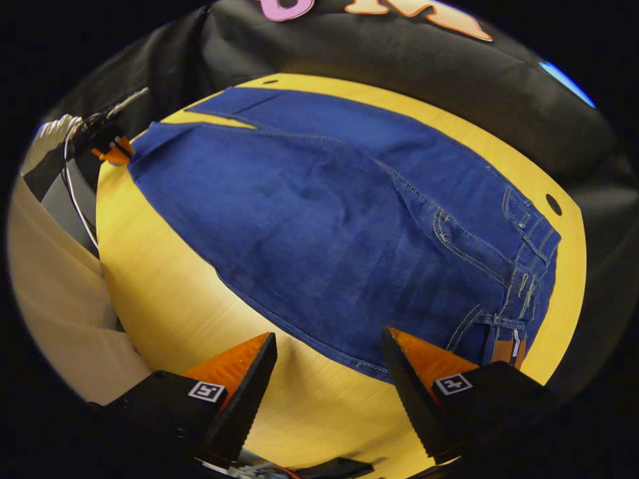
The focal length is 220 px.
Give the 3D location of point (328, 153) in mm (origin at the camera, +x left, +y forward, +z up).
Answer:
(-10, 239, 118)

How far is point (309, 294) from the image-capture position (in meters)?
0.16

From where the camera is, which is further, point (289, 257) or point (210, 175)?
point (210, 175)

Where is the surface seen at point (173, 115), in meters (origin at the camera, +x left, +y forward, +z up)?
(0.492, 0.462, 0.472)

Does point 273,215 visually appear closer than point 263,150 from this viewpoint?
Yes

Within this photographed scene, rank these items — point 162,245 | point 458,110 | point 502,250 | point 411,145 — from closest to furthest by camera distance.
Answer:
point 502,250 < point 162,245 < point 411,145 < point 458,110

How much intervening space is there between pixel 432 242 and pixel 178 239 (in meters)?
0.26

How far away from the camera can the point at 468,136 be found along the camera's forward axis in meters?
0.31

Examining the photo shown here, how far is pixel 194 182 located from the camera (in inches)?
9.25

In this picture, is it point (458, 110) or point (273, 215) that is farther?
point (458, 110)

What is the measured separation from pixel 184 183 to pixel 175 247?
0.10m

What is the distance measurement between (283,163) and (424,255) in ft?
0.62

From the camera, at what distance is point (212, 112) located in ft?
1.24

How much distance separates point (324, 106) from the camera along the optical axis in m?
0.32

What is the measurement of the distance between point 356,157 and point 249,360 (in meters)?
0.24

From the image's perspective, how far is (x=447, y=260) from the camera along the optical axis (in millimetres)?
165

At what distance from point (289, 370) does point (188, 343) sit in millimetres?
99

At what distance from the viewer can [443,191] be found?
20.3cm

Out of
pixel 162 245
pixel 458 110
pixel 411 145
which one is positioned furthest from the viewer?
pixel 458 110

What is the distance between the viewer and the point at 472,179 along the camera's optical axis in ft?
0.70

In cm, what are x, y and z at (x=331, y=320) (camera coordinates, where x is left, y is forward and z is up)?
(-0.8, 15.1, -6.9)

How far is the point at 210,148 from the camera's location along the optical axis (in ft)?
0.89

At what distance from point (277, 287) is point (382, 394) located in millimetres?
132
